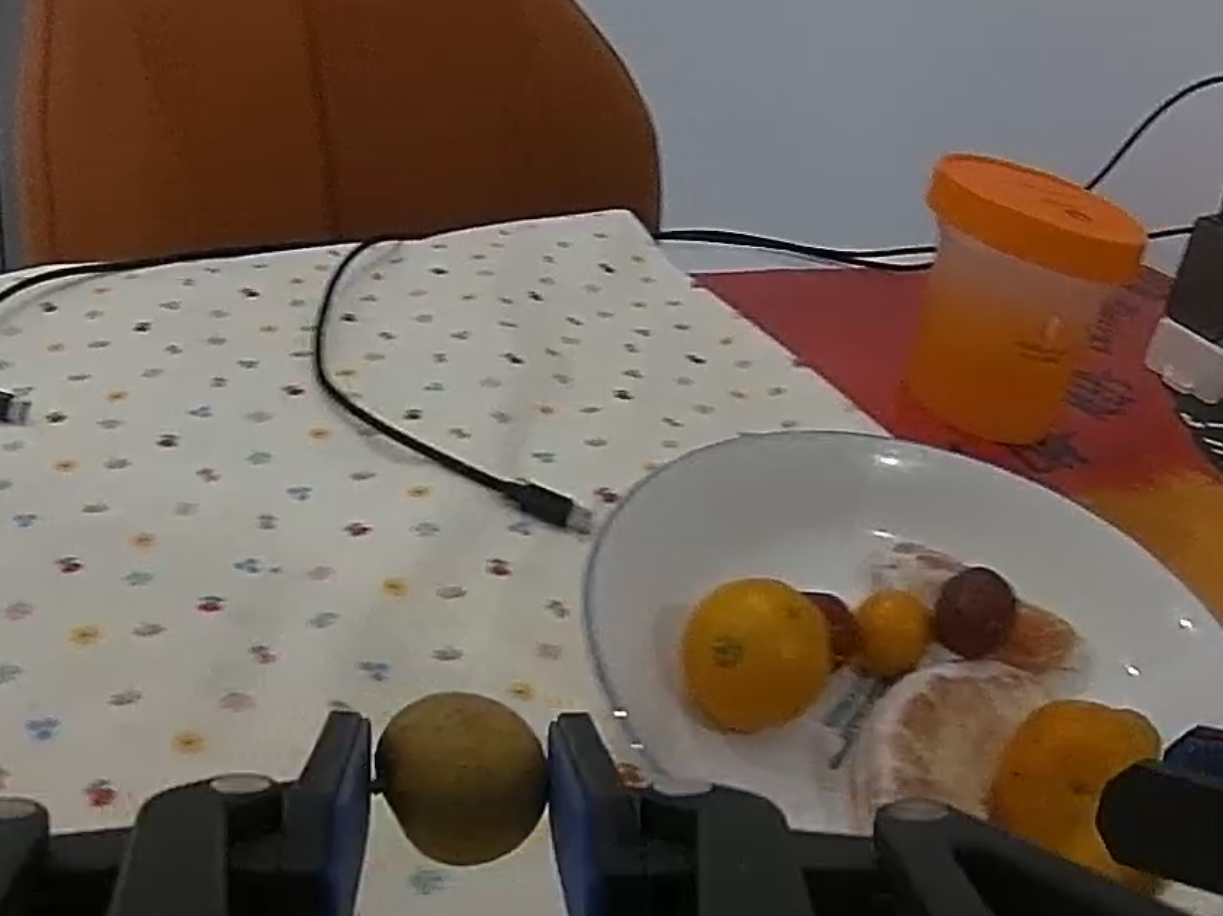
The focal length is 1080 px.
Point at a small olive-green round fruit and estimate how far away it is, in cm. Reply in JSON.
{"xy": [461, 773], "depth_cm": 13.4}
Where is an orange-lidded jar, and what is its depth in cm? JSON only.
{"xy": [1020, 296], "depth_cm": 39.3}
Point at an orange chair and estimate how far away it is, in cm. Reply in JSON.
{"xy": [333, 83], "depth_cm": 64.6}
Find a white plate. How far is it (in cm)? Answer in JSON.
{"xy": [898, 479], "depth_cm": 32.7}
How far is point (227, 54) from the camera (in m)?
0.57
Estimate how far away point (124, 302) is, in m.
0.43
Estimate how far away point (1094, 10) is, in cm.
73.5
